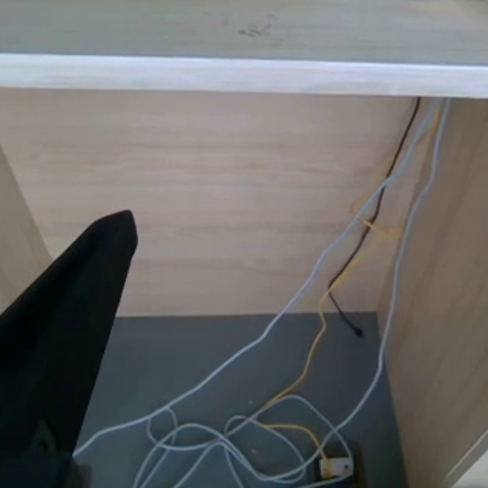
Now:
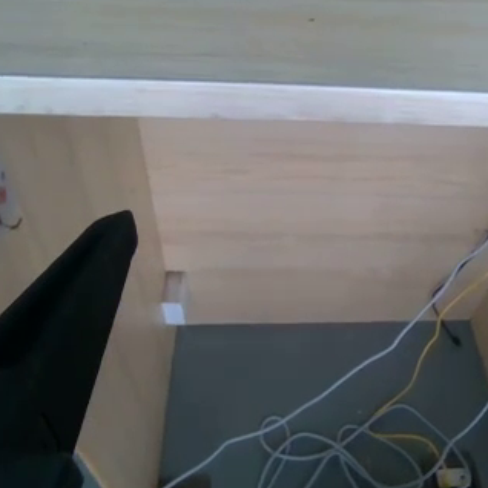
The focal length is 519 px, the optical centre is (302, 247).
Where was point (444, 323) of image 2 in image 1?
[342, 314]
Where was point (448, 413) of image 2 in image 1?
[340, 404]
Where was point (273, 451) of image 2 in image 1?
[157, 442]
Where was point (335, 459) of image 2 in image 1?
[218, 449]
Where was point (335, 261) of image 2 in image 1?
[220, 252]
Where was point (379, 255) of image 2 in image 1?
[264, 245]
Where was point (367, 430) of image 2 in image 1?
[255, 420]
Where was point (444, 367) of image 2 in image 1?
[342, 358]
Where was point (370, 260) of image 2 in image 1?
[255, 250]
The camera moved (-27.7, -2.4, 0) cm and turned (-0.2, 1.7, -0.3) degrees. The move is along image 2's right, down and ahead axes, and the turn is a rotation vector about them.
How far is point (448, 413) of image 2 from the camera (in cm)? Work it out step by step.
Match in image 1: (340, 404)
Lens distortion: small
Without the rotation = (340, 404) rotated by (0.2, -1.7, 0.3) degrees = (324, 402)
Shift in x = 324 - 448 = -124 px
Pixels from centre = 324 - 302 = 22 px
Depth = (focal length * move right - pixels from centre * move ahead) / shift = (519 * (-27.7) - 22 * 0) / (-124) = (-14376.3 - 0) / (-124) = -14376.3 / (-124) = 115.9 cm
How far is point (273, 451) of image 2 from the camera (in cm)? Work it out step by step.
Match in image 1: (157, 442)
Lens distortion: small
Without the rotation = (157, 442) rotated by (0.2, -1.7, 0.3) degrees = (139, 441)
Shift in x = 139 - 273 = -134 px
Pixels from centre = 139 - 302 = -163 px
Depth = (focal length * move right - pixels from centre * move ahead) / shift = (519 * (-27.7) - (-163) * 0) / (-134) = (-14376.3 - 0) / (-134) = -14376.3 / (-134) = 107.3 cm
